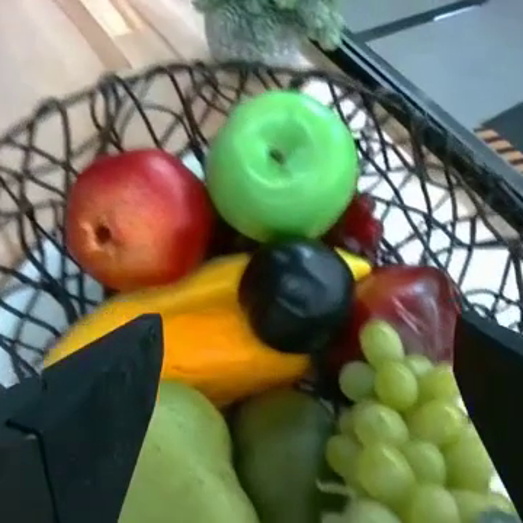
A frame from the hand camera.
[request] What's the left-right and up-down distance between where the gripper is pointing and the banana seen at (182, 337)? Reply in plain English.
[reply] 5.7 cm left and 6.7 cm down in the end effector's frame.
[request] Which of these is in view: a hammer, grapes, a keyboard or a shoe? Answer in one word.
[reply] Grapes
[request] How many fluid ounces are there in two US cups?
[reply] 16 fluid ounces
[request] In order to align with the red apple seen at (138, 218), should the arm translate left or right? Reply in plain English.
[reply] The answer is left.
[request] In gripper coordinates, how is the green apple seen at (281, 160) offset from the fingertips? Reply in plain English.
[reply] The move is 0.7 cm left, 1.8 cm up and 14.4 cm forward.
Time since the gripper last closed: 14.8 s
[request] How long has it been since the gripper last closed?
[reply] It has been 14.8 seconds since the gripper last closed.
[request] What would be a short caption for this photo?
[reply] Assorted fruit in a wire basket
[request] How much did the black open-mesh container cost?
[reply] Can't tell from the photo
